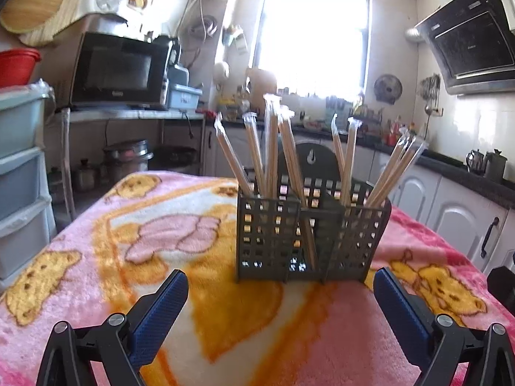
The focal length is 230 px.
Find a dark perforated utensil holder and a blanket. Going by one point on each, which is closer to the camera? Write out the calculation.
Dark perforated utensil holder: pixel (270, 252), depth ≈ 25.2 cm
Blanket: pixel (299, 368), depth ≈ 15.7 cm
Compare the depths: 15.7 < 25.2
Closer to the camera: blanket
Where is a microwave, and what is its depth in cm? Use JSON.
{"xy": [125, 68], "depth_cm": 54.9}
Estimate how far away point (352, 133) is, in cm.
27.7
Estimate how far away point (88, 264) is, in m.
0.220
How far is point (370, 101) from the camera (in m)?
1.843
